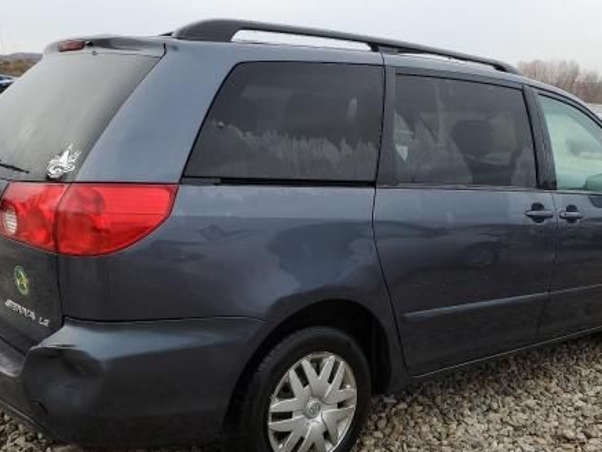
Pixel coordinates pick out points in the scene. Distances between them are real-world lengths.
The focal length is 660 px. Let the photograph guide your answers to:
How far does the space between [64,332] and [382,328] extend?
1.24m

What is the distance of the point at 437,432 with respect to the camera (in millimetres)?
3121

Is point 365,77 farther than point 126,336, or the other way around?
point 365,77

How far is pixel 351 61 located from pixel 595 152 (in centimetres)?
188

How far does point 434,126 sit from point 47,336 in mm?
1806

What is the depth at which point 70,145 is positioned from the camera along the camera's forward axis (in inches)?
86.7

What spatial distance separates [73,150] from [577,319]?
9.35ft

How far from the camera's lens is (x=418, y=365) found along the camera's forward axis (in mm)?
2899

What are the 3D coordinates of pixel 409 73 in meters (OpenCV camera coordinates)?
(0.47, -0.66, 2.87)

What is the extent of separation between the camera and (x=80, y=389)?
205cm

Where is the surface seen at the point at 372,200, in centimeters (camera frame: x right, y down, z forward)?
(28, -10, 260)

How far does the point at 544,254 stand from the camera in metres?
3.27

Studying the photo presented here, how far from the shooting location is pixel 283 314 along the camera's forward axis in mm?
2316

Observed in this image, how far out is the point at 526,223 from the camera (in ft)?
10.3

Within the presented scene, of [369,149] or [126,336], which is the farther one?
[369,149]

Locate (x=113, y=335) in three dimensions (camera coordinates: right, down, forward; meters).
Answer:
(-0.58, 0.34, 2.06)

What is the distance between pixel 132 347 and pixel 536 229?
207cm

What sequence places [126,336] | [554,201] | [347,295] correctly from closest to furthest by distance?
[126,336] < [347,295] < [554,201]

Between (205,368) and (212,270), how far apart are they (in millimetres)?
337

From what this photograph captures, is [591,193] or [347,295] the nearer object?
[347,295]

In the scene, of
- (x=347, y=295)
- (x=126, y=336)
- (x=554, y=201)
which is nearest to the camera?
(x=126, y=336)

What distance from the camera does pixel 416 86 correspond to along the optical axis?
9.48 feet

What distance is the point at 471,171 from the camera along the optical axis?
9.96ft
